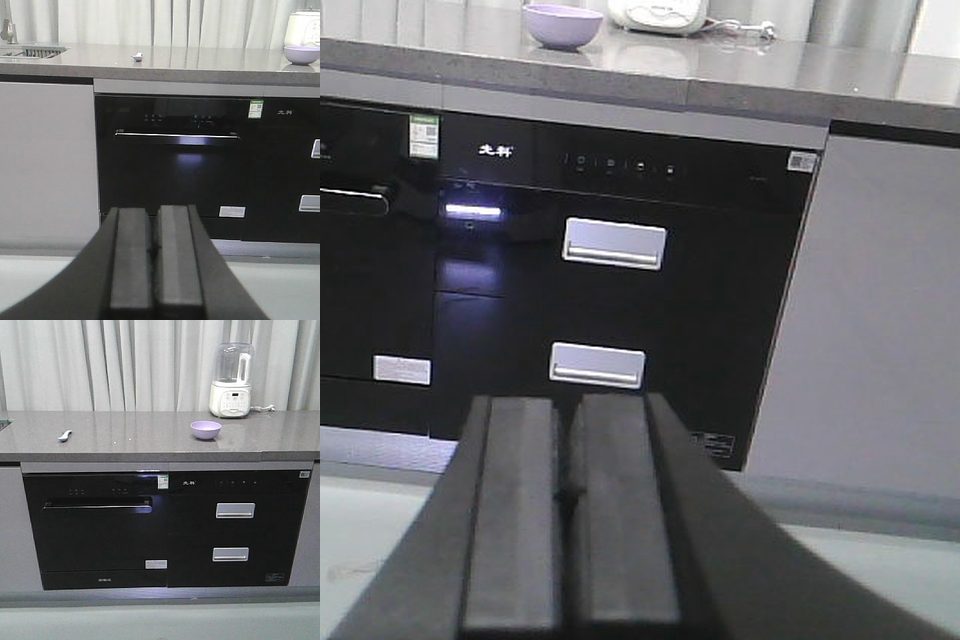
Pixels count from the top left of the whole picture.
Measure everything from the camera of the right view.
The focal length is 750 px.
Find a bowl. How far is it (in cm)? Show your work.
Pixel: (562, 26)
Edges: (524, 24), (598, 32)
Size in the image = √((598 − 524)² + (32 − 24)²) = 74 px
Physical size ≈ 12.0 cm
Distance from the camera = focal length × physical size ÷ size in the image = 750 × 12.0 ÷ 74 = 121.6 cm
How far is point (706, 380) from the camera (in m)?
1.321
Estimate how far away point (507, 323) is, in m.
1.293
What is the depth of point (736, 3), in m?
1.671
